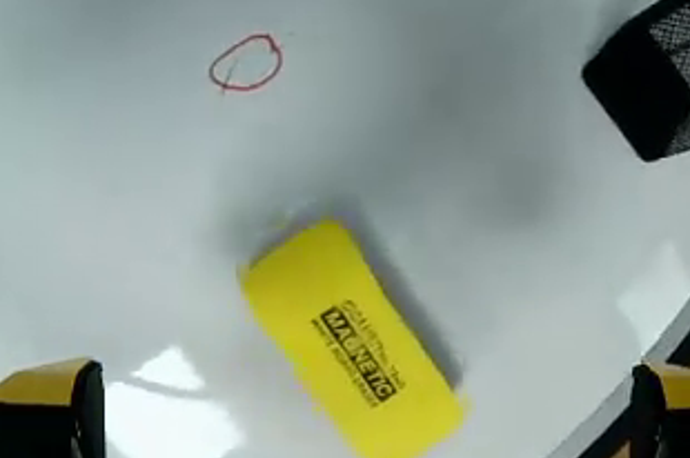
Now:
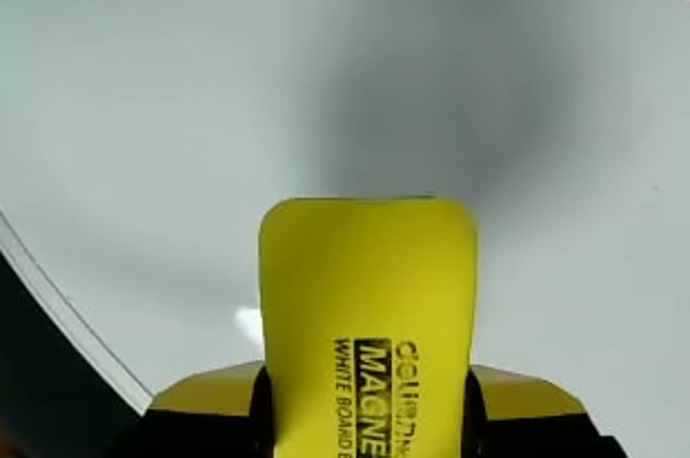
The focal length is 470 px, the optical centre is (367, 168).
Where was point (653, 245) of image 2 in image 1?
[132, 329]
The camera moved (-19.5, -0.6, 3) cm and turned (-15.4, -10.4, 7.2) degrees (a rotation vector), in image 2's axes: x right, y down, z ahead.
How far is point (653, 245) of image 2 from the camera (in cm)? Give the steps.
In image 1: (132, 329)
Lens distortion: too large to triangulate
Estimated depth ~ 18.6 cm
